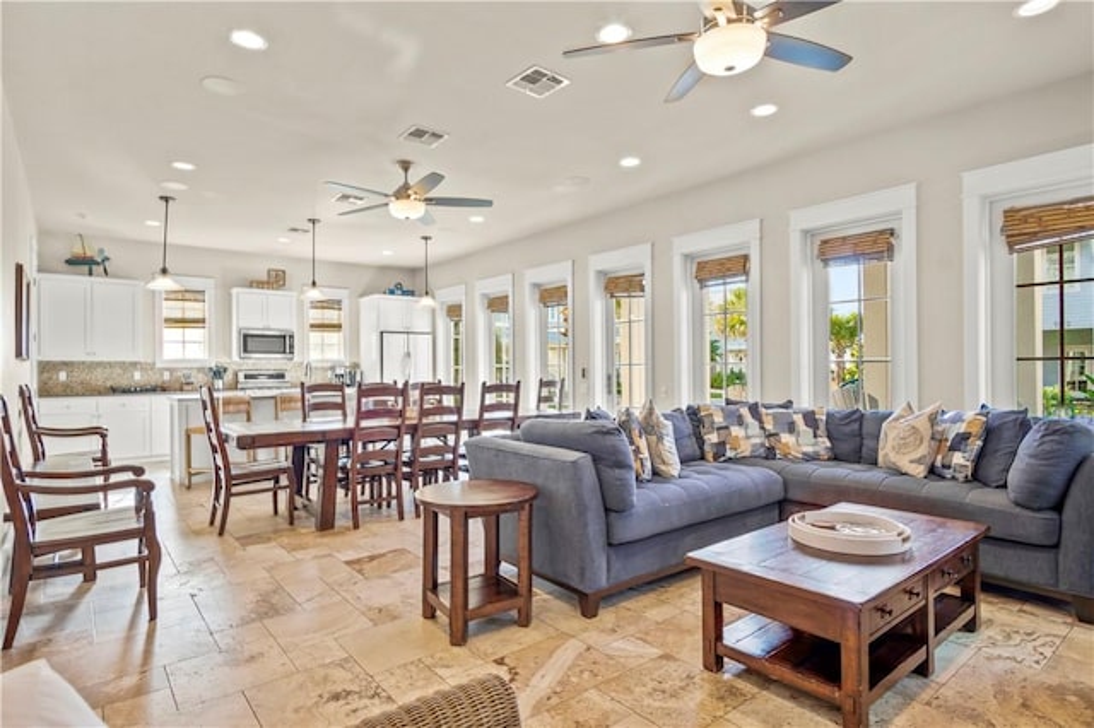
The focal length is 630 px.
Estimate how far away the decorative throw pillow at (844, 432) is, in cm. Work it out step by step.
Edge pixels: (844, 409), (844, 462)
True size ~ 35.0 cm
Size in pixels = 462 - 409 = 53 px
Depth = focal length * true size / size in pixels = 630 * 35.0 / 53 = 416.0 cm
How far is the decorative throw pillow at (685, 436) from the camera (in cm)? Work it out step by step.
Edge pixels: (673, 410), (693, 462)
True size ~ 38.2 cm
Size in pixels = sqrt((693 - 673)**2 + (462 - 410)**2) = 56 px
Depth = focal length * true size / size in pixels = 630 * 38.2 / 56 = 429.8 cm
